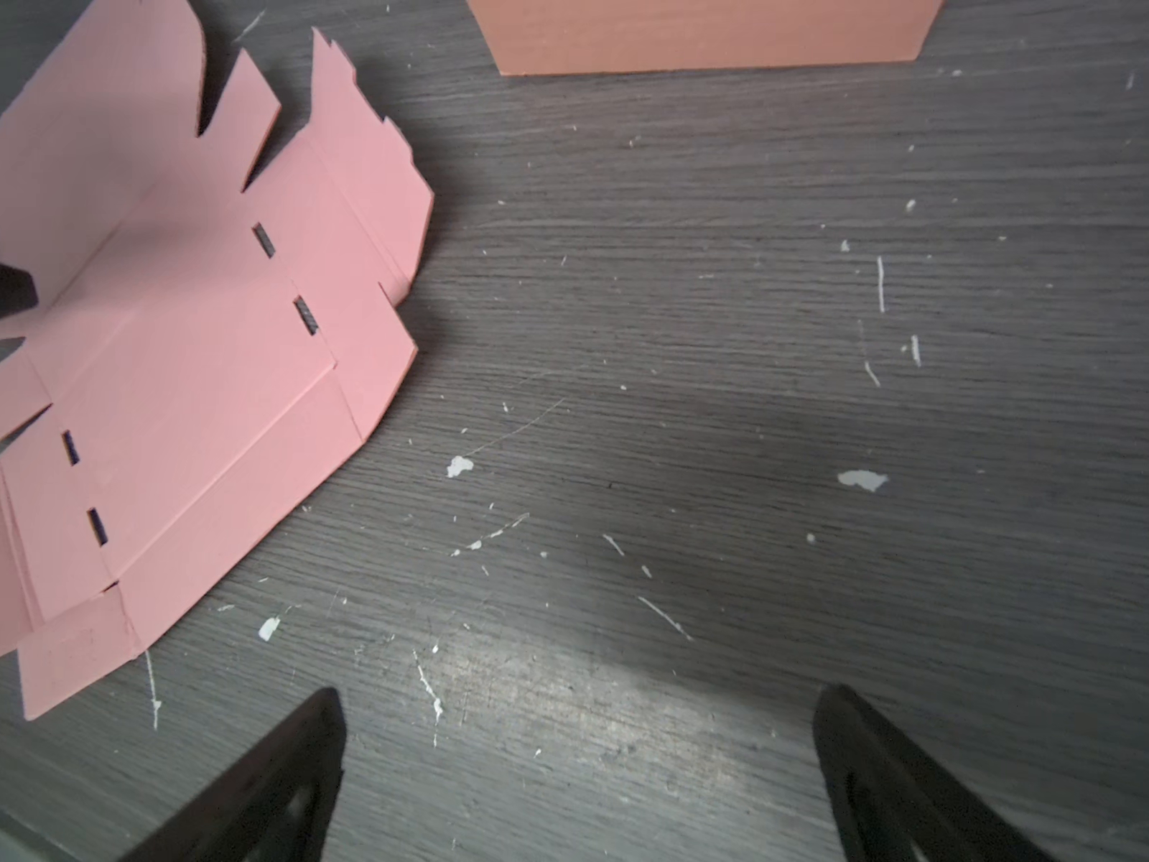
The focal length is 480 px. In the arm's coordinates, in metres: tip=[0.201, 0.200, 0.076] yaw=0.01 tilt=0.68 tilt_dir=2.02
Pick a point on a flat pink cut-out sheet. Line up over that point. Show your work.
Flat pink cut-out sheet: pixel (186, 388)
Where the gripper would land: (646, 628)
Gap right in the picture ~ -0.213 m
Gap up in the picture ~ 0.090 m
Picture right, in the arm's axes = (cos(yaw), sin(yaw)) = (cos(0.01), sin(0.01)) = (1.000, 0.010)
Picture up, in the arm's axes = (-sin(yaw), cos(yaw)) = (-0.010, 1.000)
Move = gap right * picture right + gap up * picture up = -0.213 * (1.000, 0.010) + 0.090 * (-0.010, 1.000) = (-0.214, 0.088) m
Goal = tip + move = (0.201, 0.200) + (-0.214, 0.088) = (-0.013, 0.288) m
Length of the move = sqrt((-0.214)**2 + 0.088**2) = 0.231 m
Lined up before the move (within 0.02 m)? 0.231 >= 0.02, so no
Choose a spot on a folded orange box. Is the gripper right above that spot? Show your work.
Folded orange box: pixel (701, 33)
Where the gripper would land: (646, 628)
Gap right in the picture ~ 0.027 m
Gap up in the picture ~ 0.182 m
Picture right, in the arm's axes = (cos(yaw), sin(yaw)) = (cos(0.01), sin(0.01)) = (1.000, 0.010)
Picture up, in the arm's axes = (-sin(yaw), cos(yaw)) = (-0.010, 1.000)
Move = gap right * picture right + gap up * picture up = 0.027 * (1.000, 0.010) + 0.182 * (-0.010, 1.000) = (0.025, 0.182) m
Goal = tip + move = (0.201, 0.200) + (0.025, 0.182) = (0.226, 0.382) m
Length of the move = sqrt(0.025**2 + 0.182**2) = 0.184 m
Lined up (within 0.02 m)? 0.184 >= 0.02, so no
